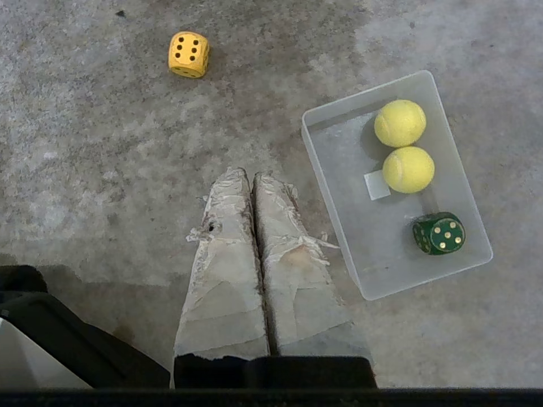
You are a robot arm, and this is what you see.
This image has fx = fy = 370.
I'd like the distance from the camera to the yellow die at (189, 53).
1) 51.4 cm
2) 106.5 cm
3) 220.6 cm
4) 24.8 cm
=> 1) 51.4 cm
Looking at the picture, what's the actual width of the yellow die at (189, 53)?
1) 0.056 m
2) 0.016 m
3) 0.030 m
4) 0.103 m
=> 1) 0.056 m
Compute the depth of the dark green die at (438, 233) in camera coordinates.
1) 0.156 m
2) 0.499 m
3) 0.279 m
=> 2) 0.499 m
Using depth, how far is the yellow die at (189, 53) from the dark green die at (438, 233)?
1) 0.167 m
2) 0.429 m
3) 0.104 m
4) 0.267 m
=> 2) 0.429 m
